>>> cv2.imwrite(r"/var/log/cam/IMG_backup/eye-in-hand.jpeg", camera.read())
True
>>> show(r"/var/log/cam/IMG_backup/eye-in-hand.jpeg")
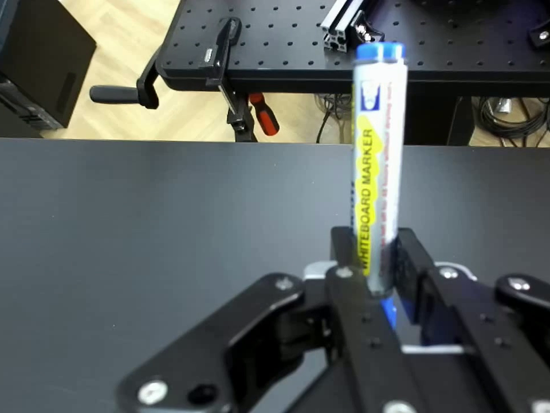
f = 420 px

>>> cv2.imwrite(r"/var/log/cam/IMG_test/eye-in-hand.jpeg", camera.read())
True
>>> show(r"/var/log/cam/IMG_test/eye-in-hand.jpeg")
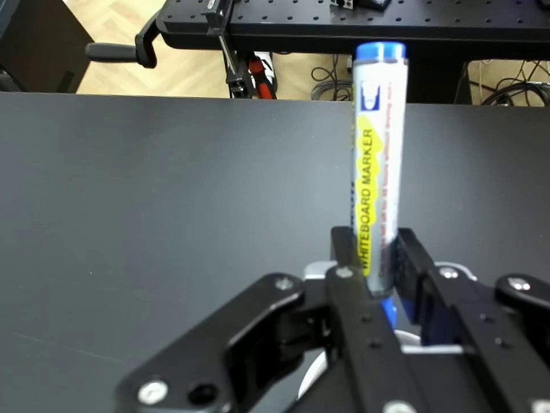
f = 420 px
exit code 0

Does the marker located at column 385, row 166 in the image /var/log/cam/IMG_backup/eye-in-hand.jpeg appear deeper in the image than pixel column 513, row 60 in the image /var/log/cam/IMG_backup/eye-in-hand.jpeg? No
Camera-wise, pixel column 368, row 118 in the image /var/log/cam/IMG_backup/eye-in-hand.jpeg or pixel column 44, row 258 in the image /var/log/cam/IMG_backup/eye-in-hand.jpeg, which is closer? Pixel column 368, row 118 in the image /var/log/cam/IMG_backup/eye-in-hand.jpeg
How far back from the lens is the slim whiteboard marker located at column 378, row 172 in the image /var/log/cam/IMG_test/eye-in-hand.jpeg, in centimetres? 14.7 cm
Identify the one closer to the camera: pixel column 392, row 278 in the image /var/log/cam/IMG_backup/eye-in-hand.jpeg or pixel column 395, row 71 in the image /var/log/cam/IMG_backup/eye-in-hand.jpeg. Pixel column 395, row 71 in the image /var/log/cam/IMG_backup/eye-in-hand.jpeg
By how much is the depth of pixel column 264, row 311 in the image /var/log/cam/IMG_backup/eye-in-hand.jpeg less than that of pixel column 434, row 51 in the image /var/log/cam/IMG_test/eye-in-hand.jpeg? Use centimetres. 34.3 cm
